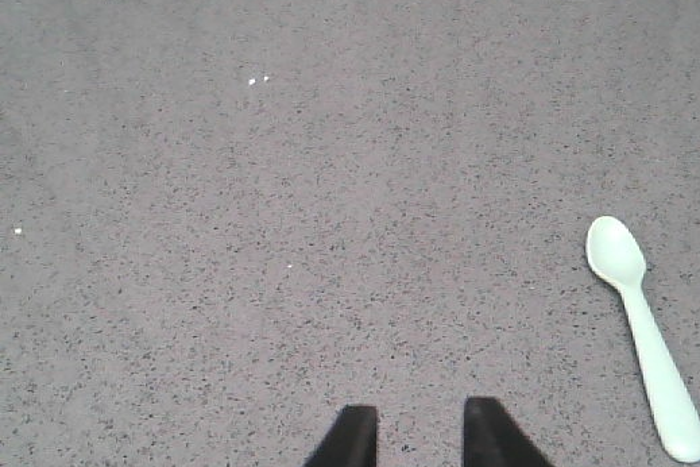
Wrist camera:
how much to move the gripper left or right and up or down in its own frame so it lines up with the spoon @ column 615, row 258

Right by 122 millimeters; down by 63 millimeters

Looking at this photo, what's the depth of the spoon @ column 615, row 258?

397 millimeters

